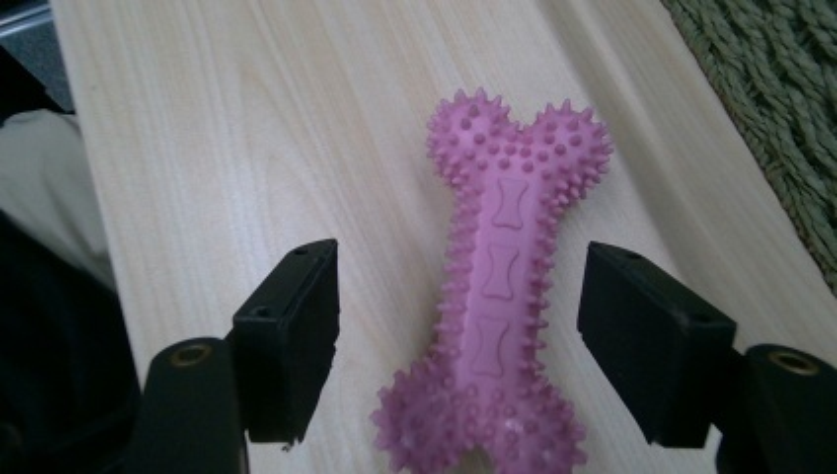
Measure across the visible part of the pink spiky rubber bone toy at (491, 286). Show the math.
Real span: about 9.9 cm
Edges: (478, 444), (506, 108)
Span in the image = sqrt((506 - 478)^2 + (444 - 108)^2) = 337 px
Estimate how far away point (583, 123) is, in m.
0.132
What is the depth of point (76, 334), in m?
0.232
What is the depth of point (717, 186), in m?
0.152
